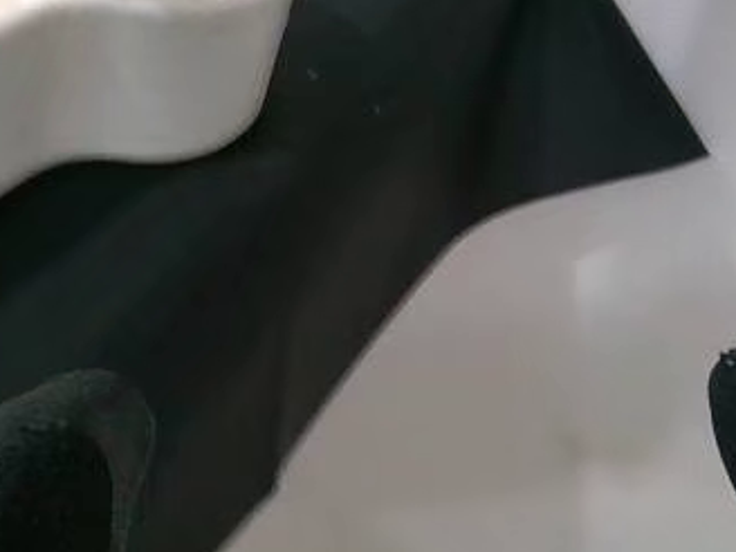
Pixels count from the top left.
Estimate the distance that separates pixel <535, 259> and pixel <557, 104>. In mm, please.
93
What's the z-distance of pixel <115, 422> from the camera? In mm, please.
92
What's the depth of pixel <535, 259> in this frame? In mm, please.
483
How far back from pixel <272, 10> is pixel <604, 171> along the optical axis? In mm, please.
178
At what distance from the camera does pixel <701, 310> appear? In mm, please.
457
